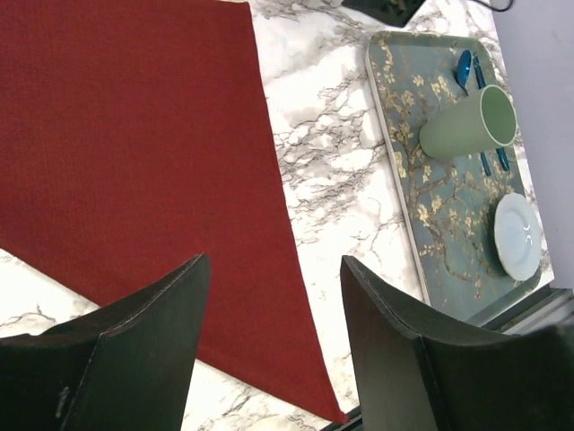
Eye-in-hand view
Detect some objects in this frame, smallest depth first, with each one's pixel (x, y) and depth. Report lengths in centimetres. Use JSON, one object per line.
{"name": "dark red cloth", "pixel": [136, 136], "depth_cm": 32.4}
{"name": "green cup", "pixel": [484, 119], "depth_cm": 47.1}
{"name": "floral serving tray", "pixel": [448, 206], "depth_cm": 53.3}
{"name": "blue spoon", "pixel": [463, 70], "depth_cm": 57.3}
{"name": "white plate", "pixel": [517, 232], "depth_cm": 60.3}

